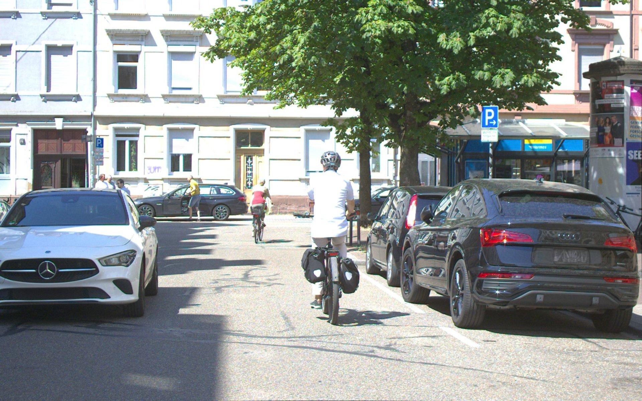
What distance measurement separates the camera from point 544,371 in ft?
31.2

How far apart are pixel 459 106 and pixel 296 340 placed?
1325 cm

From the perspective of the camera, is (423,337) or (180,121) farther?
(180,121)

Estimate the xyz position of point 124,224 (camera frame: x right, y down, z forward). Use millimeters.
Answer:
(-2291, 324, 13502)

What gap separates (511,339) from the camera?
11582 millimetres

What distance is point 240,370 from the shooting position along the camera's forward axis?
8945 mm

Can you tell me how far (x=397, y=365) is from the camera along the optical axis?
9315 mm

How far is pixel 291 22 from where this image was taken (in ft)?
87.5

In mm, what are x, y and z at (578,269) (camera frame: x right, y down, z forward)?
(2613, 729, 11524)

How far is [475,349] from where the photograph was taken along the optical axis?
10.5 m

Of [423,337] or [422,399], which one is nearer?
[422,399]

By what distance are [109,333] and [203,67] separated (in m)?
40.0

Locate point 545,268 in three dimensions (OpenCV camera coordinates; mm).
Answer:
(2281, 722, 11518)

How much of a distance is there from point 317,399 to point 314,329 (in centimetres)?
398

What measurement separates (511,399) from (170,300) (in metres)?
7.35

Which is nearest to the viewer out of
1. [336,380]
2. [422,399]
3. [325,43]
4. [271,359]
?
[422,399]

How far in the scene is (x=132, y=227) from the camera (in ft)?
42.4

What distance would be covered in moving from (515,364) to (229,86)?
41466 mm

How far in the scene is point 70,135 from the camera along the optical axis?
50.1 metres

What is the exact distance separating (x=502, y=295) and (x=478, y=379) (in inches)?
111

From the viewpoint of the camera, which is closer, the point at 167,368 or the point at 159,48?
the point at 167,368

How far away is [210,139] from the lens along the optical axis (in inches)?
1985

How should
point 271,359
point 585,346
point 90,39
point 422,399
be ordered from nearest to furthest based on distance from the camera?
1. point 422,399
2. point 271,359
3. point 585,346
4. point 90,39
